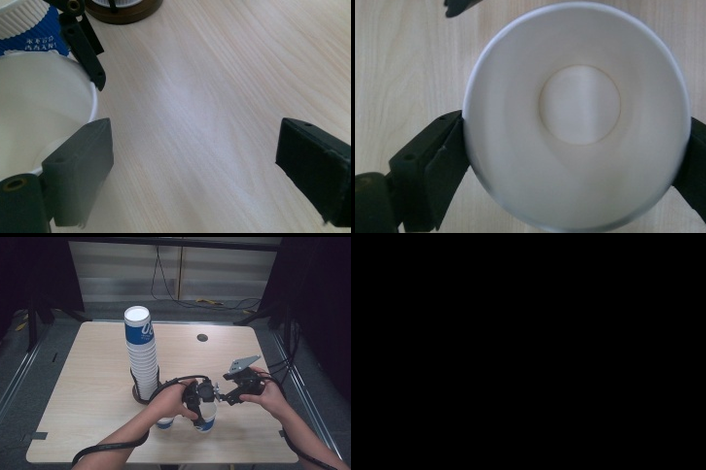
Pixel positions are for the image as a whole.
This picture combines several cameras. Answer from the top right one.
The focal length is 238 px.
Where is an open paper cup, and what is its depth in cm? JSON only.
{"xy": [575, 112], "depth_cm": 11.3}
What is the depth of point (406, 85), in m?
0.181
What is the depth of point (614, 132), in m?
0.104
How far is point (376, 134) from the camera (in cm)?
18.1
